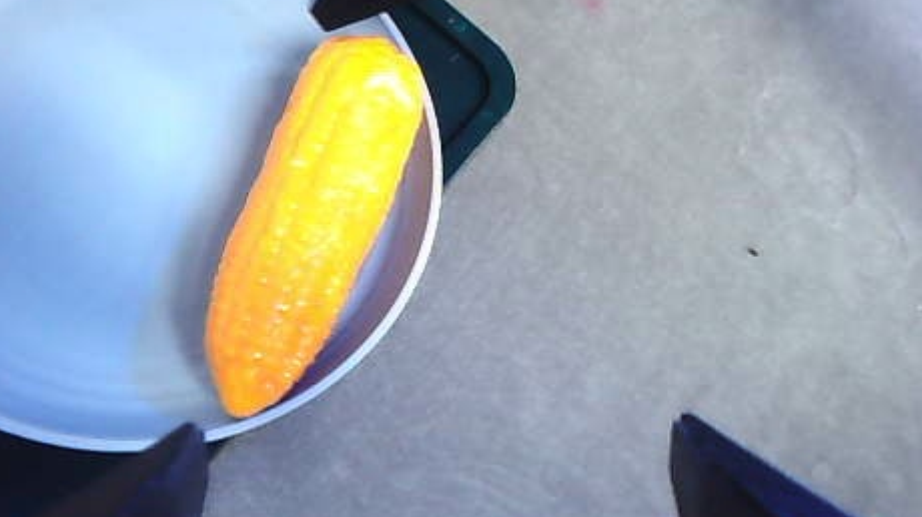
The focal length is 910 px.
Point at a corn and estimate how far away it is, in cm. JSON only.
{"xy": [317, 205], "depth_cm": 29.0}
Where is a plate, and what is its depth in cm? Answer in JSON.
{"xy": [47, 89], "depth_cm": 32.9}
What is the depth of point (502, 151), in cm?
38.1
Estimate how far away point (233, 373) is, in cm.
28.3
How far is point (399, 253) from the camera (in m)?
0.323
